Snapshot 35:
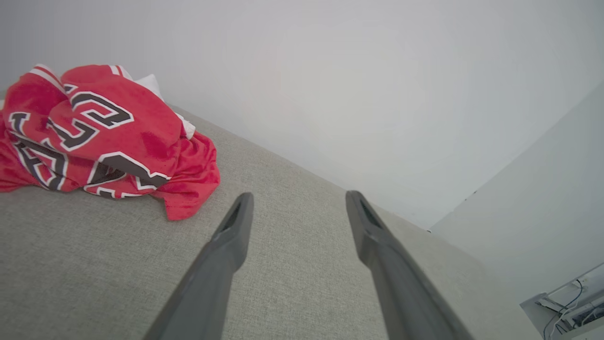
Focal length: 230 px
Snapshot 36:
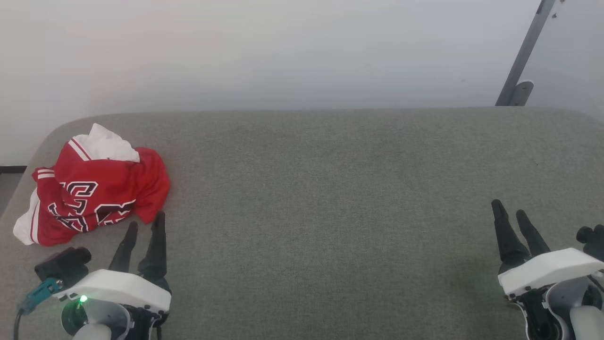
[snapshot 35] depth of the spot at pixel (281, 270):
24.8 centimeters
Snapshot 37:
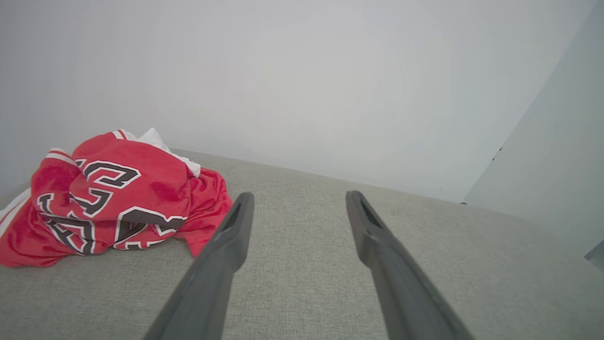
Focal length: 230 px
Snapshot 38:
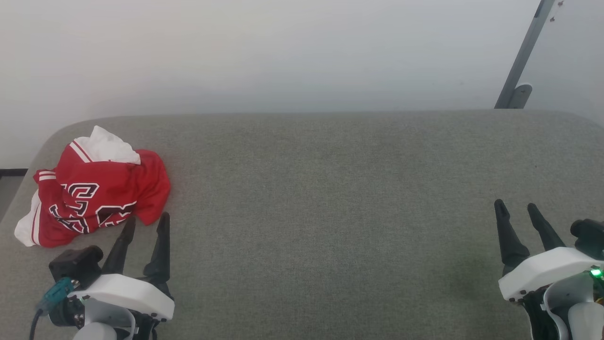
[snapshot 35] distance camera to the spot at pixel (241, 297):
20.9 centimeters
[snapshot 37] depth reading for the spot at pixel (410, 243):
32.3 centimeters
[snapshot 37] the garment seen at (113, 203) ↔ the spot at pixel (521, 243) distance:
58.9 centimeters
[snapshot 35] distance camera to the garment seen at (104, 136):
18.0 centimeters
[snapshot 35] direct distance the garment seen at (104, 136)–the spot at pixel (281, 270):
20.3 centimeters
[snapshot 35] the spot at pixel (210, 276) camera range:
6.4 centimeters
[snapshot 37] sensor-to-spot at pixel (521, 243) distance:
38.5 centimeters
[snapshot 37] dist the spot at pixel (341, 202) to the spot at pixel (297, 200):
7.3 centimeters
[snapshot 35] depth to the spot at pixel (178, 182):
24.6 centimeters
